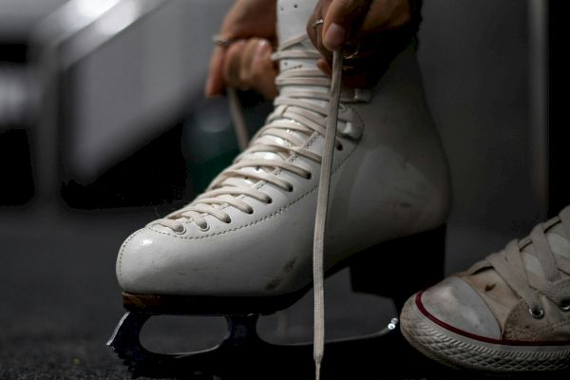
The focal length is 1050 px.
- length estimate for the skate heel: 3.0 inches.
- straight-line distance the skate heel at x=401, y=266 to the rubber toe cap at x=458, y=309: 5.0 inches.
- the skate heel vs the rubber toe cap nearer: The rubber toe cap.
